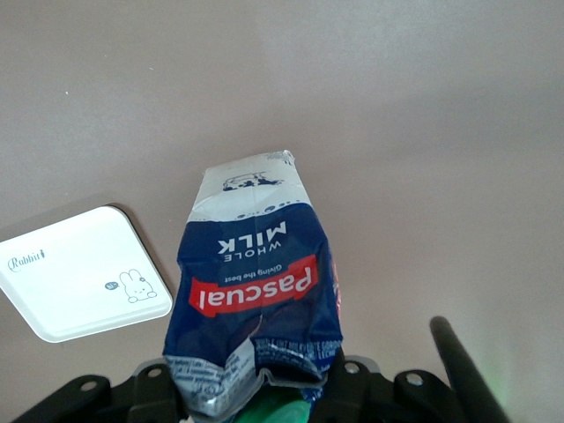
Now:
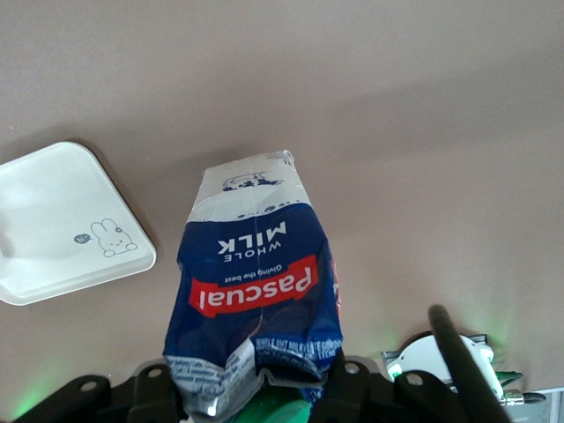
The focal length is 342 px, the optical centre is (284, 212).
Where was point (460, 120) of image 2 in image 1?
[435, 193]
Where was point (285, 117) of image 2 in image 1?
hidden
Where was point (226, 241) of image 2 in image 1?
moved
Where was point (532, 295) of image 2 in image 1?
[527, 357]
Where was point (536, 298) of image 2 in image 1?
[532, 360]
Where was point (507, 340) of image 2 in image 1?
[507, 404]
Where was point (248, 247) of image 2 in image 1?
moved
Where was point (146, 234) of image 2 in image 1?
[165, 284]
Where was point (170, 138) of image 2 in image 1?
[188, 205]
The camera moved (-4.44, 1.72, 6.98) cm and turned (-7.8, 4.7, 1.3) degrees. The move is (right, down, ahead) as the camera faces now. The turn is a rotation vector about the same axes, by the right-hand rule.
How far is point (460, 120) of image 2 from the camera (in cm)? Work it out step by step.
Match in image 1: (435, 193)
Lens distortion: small
Corrected for the turn = (435, 193) rotated by (7.8, -4.7, -1.3) degrees = (404, 144)
Disparity in x = 404 - 460 = -56 px
Pixels from centre = 404 - 284 = 120 px
Depth = (focal length * move right - pixels from centre * move ahead) / disparity = (342 * (-4.44) - 120 * 6.98) / (-56) = (-1518.48 - 837.6) / (-56) = -2356.08 / (-56) = 42.1 cm
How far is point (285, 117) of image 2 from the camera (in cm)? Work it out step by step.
Match in image 1: hidden, so can't triangulate
Depth ≈ 41.9 cm
